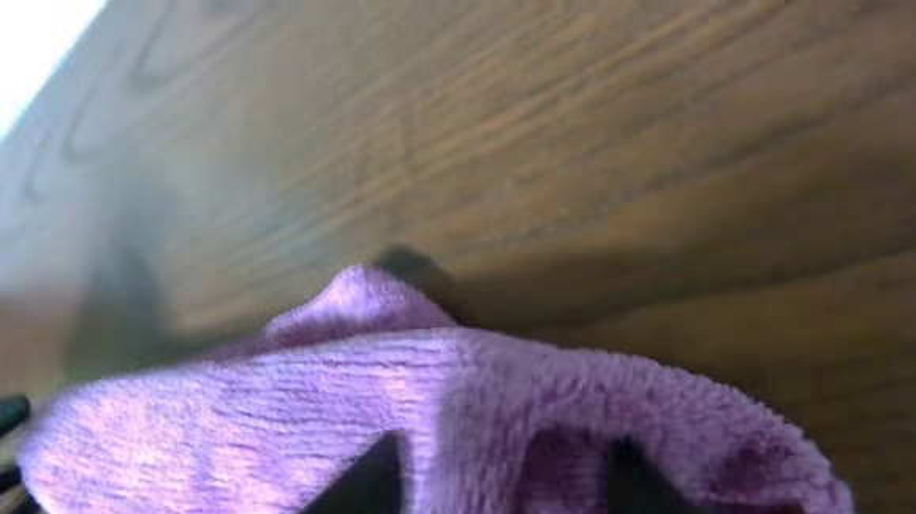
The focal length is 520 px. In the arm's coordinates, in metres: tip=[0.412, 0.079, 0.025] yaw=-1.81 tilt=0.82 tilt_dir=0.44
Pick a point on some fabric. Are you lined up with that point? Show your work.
Fabric: pixel (181, 456)
Going straight down, the gripper lands at: (518, 466)
Offset right in the picture ≈ -0.136 m
Offset up in the picture ≈ -0.009 m
Picture right, in the arm's axes = (cos(yaw), sin(yaw)) = (cos(-1.81), sin(-1.81)) = (-0.237, -0.972)
Picture up, in the arm's axes = (-sin(yaw), cos(yaw)) = (0.972, -0.237)
Move = offset right · picture right + offset up · picture up = -0.136 · (-0.237, -0.972) + (-0.009) · (0.972, -0.237) = (0.023, 0.134) m
Target = tip + move = (0.412, 0.079) + (0.023, 0.134) = (0.435, 0.213) m
Length of the move = √(0.023² + 0.134²) = 0.136 m
Lined up (within 0.02 m)? 0.136 ≥ 0.02, so no
